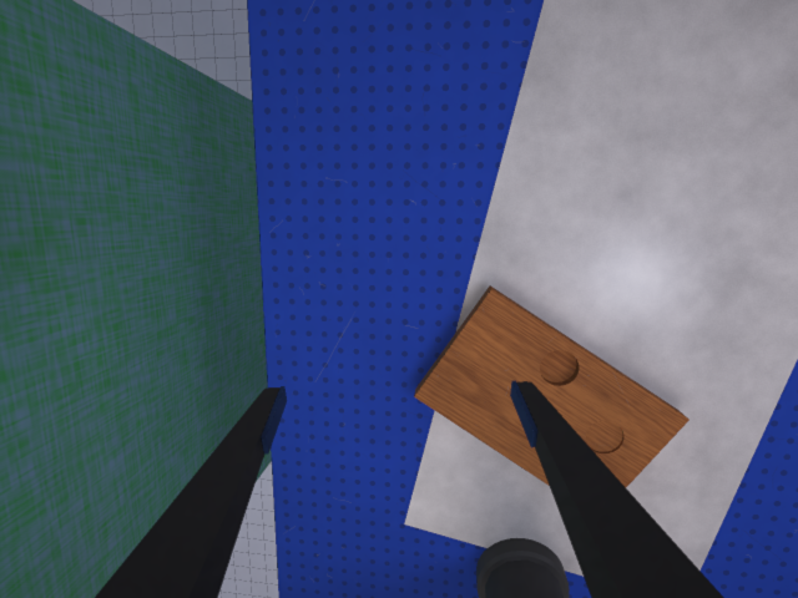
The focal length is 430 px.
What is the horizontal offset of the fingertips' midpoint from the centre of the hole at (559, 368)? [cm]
13.7
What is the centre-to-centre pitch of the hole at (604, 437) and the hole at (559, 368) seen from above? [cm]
7.7
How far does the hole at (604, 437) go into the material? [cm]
0.3
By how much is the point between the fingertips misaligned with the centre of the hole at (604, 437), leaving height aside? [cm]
21.1
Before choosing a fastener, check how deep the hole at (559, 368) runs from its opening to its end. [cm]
0.8
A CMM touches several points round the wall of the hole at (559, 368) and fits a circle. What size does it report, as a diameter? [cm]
3.3
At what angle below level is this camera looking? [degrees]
77
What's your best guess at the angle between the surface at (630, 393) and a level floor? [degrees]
0
